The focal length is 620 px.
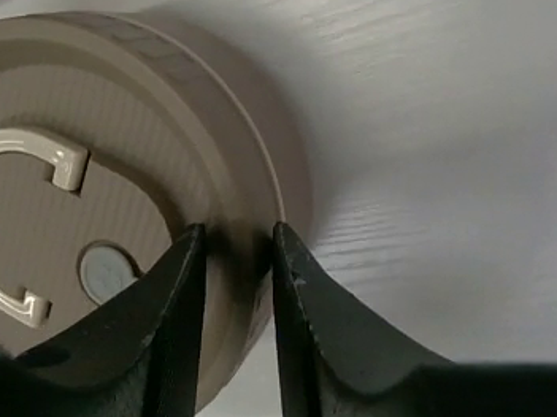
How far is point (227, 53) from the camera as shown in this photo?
186 mm

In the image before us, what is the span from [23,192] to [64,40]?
0.04m

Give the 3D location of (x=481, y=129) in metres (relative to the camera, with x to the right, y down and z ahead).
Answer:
(0.056, -0.022, 0.174)

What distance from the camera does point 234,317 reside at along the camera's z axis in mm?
146

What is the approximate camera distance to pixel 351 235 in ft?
0.64

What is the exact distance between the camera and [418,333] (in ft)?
0.65

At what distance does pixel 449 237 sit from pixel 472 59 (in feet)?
0.17

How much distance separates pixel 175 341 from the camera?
9.2cm

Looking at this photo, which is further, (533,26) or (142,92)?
(533,26)

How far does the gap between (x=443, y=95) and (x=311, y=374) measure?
120 mm

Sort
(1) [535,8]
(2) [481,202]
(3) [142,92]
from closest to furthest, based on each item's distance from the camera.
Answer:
(3) [142,92]
(1) [535,8]
(2) [481,202]

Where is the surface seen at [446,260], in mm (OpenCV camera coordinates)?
(50, 15, 189)

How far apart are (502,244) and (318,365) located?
12.4cm

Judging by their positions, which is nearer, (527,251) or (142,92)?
(142,92)

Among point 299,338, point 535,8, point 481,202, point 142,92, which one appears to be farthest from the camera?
point 481,202

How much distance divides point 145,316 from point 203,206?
0.179 feet

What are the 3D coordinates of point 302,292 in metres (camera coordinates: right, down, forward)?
(0.004, 0.013, 0.103)

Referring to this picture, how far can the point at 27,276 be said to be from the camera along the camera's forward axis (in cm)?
16.3

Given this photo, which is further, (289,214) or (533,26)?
(289,214)

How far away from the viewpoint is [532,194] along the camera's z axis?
17.5cm

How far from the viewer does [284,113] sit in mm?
190

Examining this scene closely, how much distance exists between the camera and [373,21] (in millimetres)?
173
